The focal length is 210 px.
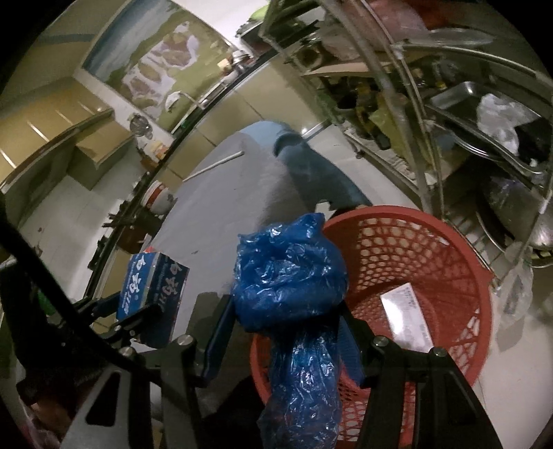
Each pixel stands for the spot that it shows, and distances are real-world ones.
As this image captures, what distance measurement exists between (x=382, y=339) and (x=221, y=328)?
0.070 m

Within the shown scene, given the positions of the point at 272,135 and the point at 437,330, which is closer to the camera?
the point at 437,330

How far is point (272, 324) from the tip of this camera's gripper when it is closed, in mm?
30

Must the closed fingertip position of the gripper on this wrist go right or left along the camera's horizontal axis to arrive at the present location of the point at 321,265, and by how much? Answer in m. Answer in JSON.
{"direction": "right", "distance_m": 0.019}

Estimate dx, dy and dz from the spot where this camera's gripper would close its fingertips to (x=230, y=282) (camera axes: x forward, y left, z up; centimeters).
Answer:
(8.9, 5.4, -0.5)

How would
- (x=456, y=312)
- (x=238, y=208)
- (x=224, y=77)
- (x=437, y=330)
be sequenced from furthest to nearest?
1. (x=224, y=77)
2. (x=238, y=208)
3. (x=437, y=330)
4. (x=456, y=312)

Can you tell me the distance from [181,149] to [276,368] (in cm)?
180.9

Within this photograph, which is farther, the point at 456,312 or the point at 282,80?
the point at 282,80

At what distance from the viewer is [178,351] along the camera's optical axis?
6.7cm

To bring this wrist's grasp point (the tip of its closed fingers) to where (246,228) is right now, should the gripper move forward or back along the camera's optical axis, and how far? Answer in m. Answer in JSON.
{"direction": "forward", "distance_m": 0.120}

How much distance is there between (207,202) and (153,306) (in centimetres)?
29.6

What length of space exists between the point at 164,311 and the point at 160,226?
0.632m

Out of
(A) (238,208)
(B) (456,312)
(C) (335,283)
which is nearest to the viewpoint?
(C) (335,283)

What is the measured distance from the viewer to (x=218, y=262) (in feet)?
0.837

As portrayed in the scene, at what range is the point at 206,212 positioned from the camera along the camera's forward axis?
15.26 inches

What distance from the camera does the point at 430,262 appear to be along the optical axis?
0.615 ft

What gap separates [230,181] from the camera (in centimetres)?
38.7

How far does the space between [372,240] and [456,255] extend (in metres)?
0.109

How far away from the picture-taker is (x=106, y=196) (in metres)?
1.460

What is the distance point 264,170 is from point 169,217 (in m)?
0.507

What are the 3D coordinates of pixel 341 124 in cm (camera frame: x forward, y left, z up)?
(101.7, -34.3, 66.2)

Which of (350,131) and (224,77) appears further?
(224,77)

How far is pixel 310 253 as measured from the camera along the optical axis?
0.340 ft

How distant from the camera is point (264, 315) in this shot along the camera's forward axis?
0.097 m

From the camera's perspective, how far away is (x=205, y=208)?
0.411 meters

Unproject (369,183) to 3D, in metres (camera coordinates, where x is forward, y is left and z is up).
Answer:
(0.964, -0.448, 0.297)

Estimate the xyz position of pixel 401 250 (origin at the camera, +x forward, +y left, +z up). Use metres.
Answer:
(0.220, -0.143, -0.009)
